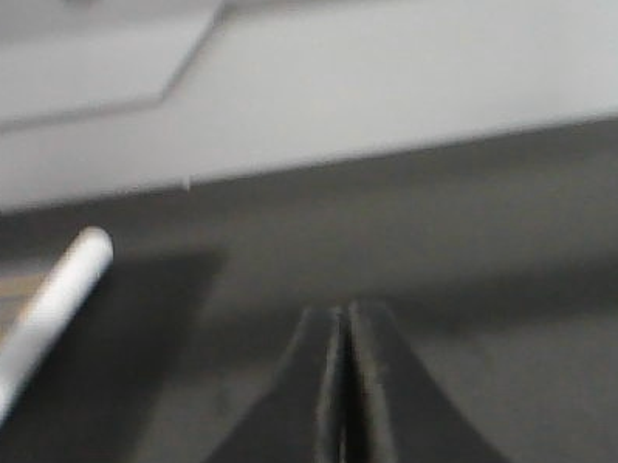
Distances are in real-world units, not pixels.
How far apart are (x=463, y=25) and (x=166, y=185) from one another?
0.45m

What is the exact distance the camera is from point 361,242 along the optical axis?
786 mm

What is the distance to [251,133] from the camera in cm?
101.9

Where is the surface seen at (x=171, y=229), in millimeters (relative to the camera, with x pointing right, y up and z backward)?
(-162, 2, -909)

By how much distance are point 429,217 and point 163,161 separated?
1.329ft

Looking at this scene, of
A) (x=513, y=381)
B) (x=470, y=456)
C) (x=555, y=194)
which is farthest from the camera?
(x=555, y=194)

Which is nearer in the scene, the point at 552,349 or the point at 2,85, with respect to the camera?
the point at 552,349

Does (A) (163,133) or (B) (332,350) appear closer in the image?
(B) (332,350)

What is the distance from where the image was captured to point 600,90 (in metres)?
0.99

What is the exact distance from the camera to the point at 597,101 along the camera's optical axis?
3.269 feet

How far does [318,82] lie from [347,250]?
303mm

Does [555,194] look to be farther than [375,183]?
No

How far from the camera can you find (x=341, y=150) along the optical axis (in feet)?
3.38

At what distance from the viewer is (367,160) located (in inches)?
39.85

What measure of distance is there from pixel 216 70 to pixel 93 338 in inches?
16.29

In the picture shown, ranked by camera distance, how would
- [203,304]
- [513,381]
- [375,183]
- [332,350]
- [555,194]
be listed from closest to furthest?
[332,350] → [513,381] → [203,304] → [555,194] → [375,183]

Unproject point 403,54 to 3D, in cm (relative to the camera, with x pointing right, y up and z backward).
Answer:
(12.2, 22.8, -96.9)

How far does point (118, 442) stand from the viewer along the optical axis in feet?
1.84

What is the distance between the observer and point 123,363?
658 millimetres

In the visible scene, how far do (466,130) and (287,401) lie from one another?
0.96m

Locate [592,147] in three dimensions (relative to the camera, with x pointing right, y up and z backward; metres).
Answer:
(0.345, 0.101, -0.913)

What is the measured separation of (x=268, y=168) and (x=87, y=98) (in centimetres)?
25.1

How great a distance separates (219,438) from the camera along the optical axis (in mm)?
544
